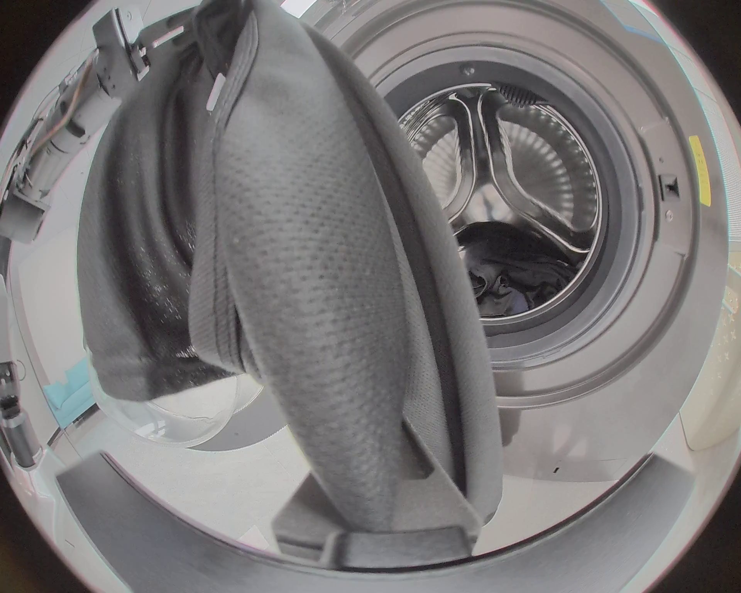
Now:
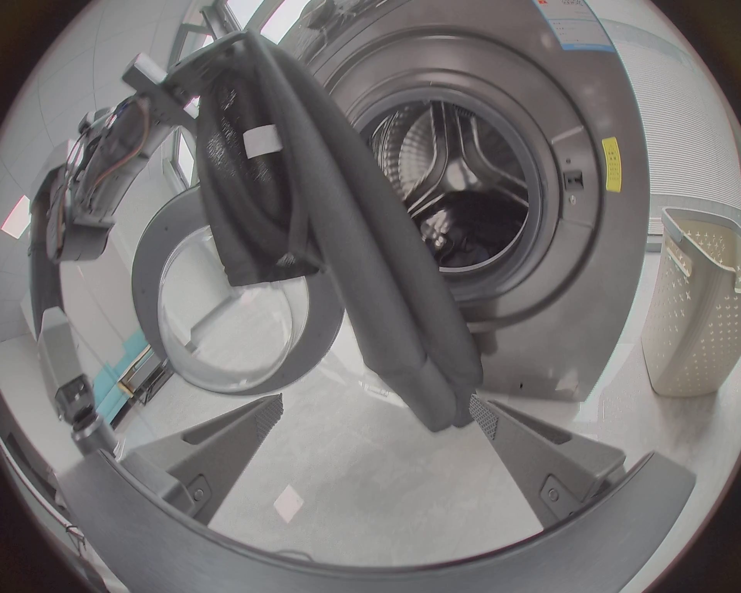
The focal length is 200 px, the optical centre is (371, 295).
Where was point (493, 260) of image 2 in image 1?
[547, 305]
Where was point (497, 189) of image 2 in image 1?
[528, 222]
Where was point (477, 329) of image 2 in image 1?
[518, 404]
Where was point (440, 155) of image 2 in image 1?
[466, 178]
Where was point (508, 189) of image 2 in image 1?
[541, 222]
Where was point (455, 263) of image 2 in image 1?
[484, 310]
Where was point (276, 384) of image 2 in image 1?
[223, 446]
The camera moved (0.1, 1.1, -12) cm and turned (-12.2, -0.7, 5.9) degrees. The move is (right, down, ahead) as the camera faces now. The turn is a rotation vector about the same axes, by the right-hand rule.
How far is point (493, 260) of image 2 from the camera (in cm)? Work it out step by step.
Same point in image 1: (547, 305)
Lens distortion: too large to triangulate
Estimated depth ≈ 30.4 cm
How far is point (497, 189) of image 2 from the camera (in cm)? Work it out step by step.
Same point in image 1: (528, 222)
Lens distortion: too large to triangulate
Estimated depth ≈ 39.7 cm
